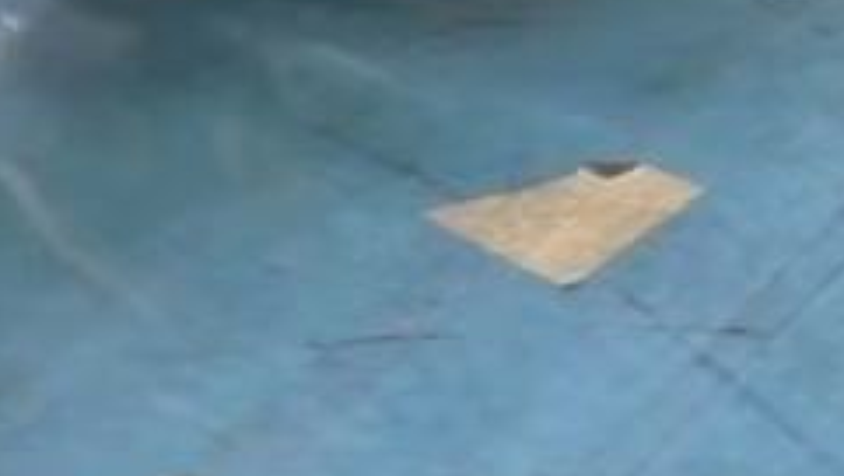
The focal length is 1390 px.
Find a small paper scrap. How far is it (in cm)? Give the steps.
Location: (569, 218)
Edge pixels: (484, 251), (697, 194)
Span in pixels = sqrt((697 - 484)^2 + (251 - 194)^2) = 220 px
Physical span ≈ 2.8 cm
Depth = focal length * physical span / span in pixels = 1390 * 2.8 / 220 = 17.7 cm
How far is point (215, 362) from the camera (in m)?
0.175
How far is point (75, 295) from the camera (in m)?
0.189
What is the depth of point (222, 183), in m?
0.200
